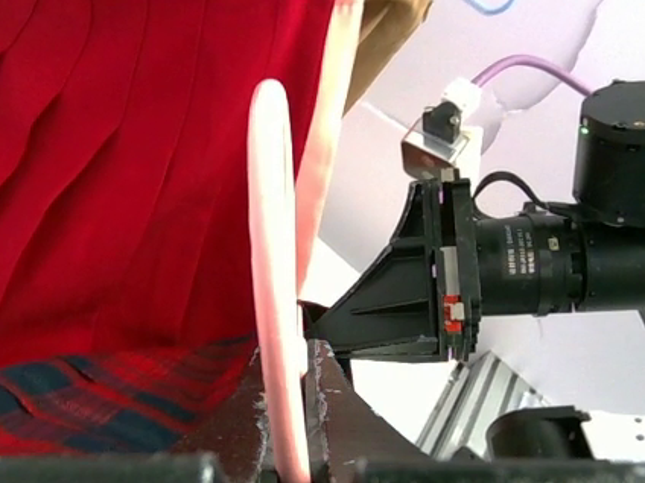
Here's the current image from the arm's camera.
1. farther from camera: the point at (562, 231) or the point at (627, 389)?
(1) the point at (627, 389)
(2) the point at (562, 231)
1
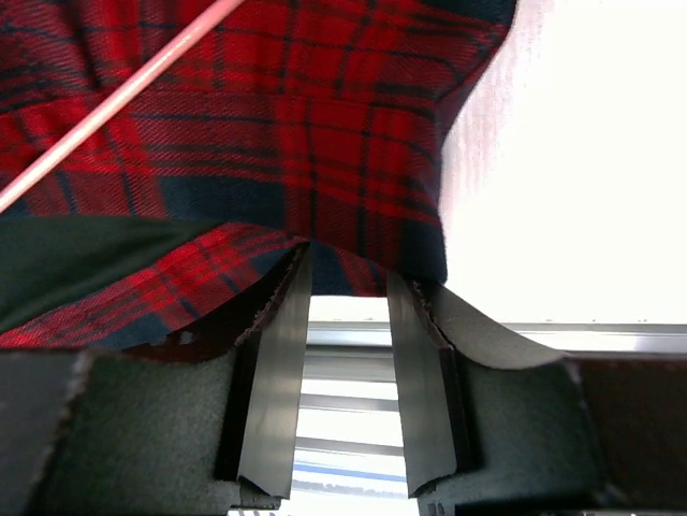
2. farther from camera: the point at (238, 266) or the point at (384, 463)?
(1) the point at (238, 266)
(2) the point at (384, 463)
2
